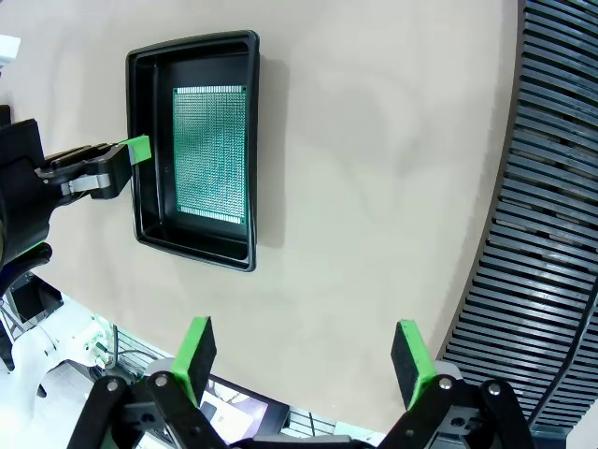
By my estimate, the point at x=273, y=292 is 31.0 centimeters from the camera.
From where the picture was taken, the point at x=226, y=393 is about 59.2 centimeters away.
The photo places the point at x=155, y=151 at a depth of 29.8 centimeters.
The photo places the point at x=452, y=219 at a depth of 22.5 centimeters.
The point at x=486, y=36 lies at a distance from the point at x=273, y=292 of about 27.6 centimeters.
From the viewpoint of this photo, the point at x=405, y=189 is 23.2 centimeters away.
Measured from the camera, the point at x=486, y=36 is 17.0 centimeters away.
The point at x=471, y=99 sits 19.1 centimeters from the camera.
